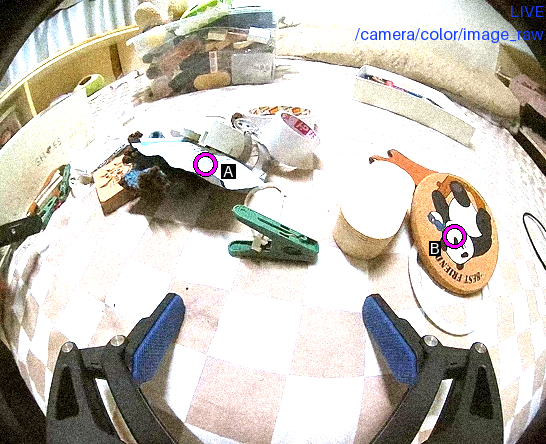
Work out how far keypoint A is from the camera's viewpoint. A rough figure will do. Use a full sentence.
The depth of keypoint A is 129 mm.
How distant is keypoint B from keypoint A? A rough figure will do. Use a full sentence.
As the crow flies, keypoint A to keypoint B is 180 mm.
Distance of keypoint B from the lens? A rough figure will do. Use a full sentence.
The distance between the camera and keypoint B comes out to 109 mm.
